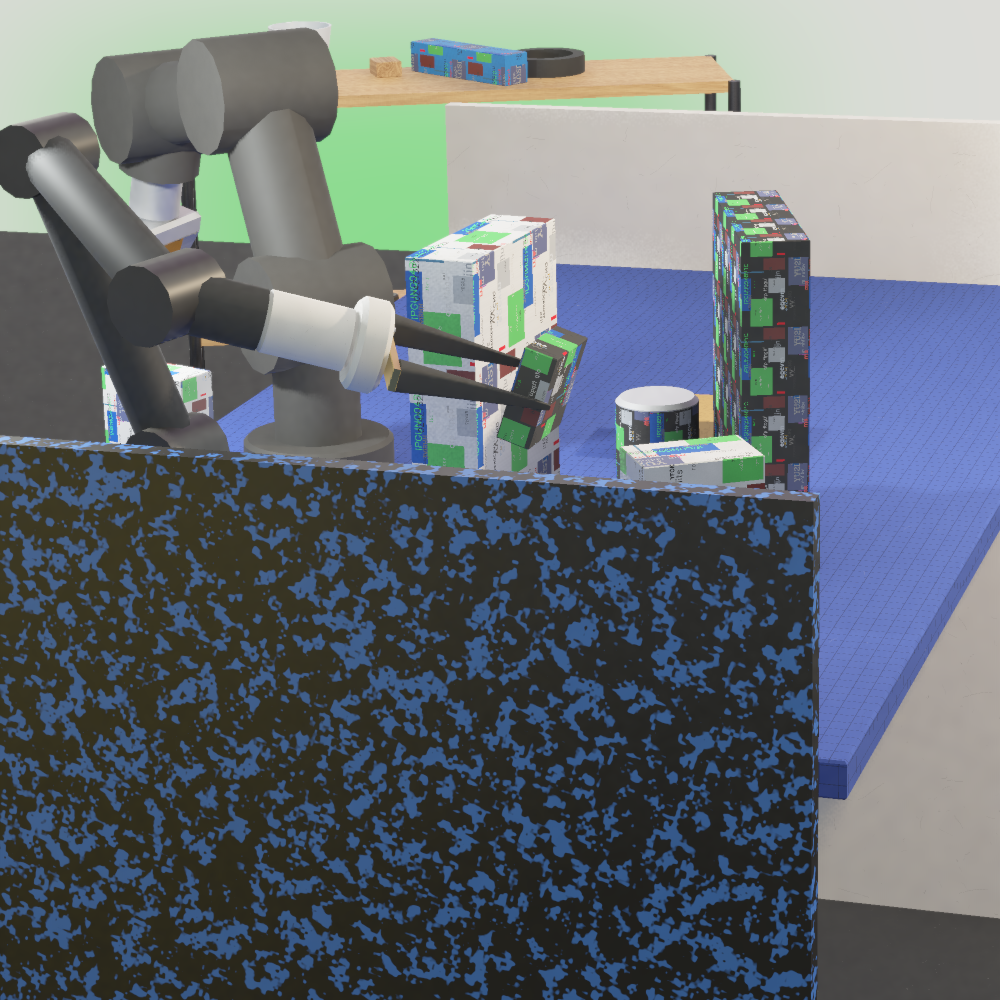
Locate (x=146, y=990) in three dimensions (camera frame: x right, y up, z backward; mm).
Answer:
(-258, -359, -2315)

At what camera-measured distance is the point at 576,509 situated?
209.8 centimetres

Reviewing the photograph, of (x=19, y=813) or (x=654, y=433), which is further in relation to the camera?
(x=654, y=433)

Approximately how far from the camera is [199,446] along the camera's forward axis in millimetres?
2555

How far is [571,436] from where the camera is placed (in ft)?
10.133

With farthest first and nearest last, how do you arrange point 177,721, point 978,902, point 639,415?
point 978,902, point 639,415, point 177,721

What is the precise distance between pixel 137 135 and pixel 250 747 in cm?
108.0

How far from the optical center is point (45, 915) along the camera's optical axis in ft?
7.625

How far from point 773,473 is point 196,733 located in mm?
621

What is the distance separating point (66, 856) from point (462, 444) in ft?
1.648

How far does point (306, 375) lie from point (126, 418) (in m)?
0.298

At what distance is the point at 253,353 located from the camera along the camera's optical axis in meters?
2.943

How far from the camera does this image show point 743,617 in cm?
208.3

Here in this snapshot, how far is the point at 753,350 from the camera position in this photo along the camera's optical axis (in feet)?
8.532

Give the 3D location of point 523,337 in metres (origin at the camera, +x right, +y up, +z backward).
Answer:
(0.020, 0.136, -2.646)

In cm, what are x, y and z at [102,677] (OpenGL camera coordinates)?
(-28.2, -12.6, -225.0)

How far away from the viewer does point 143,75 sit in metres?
3.148

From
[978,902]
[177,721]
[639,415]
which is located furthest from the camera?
[978,902]

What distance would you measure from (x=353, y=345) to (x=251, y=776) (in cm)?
32.4

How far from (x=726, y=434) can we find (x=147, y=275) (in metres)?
0.657

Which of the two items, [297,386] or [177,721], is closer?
[177,721]

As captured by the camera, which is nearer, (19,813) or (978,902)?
(19,813)

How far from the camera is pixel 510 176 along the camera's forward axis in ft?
12.469
